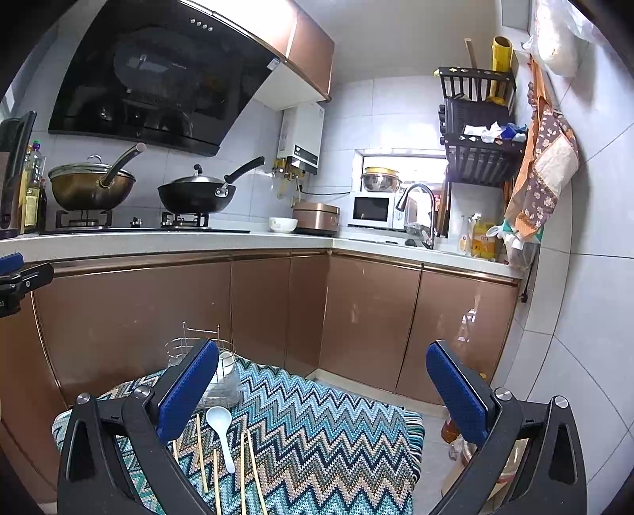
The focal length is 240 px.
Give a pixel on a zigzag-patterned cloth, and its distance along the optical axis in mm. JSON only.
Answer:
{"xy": [317, 436], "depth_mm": 380}

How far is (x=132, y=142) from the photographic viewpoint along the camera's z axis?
0.696m

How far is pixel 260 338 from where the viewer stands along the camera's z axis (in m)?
0.840

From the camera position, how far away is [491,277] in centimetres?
82.1

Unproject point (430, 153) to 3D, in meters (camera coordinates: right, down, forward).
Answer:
(0.717, -0.776, 1.376)

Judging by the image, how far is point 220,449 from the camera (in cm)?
30.6

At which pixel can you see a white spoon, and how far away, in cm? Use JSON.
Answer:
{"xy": [222, 430], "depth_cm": 34.6}

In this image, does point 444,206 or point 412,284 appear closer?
point 412,284

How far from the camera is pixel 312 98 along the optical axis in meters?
1.193

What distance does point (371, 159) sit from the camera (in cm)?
162.8

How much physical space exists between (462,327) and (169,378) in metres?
1.064

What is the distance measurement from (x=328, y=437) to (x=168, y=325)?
1.487ft

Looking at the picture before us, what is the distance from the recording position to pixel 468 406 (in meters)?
0.071

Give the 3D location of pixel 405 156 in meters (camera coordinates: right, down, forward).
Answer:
(0.572, -0.783, 1.492)

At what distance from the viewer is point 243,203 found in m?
1.356

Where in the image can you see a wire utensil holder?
[222,376]

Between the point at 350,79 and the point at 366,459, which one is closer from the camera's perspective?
the point at 366,459

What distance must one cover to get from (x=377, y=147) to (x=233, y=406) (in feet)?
5.638

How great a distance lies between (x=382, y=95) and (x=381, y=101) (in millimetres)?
58

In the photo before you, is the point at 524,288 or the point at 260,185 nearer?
the point at 524,288
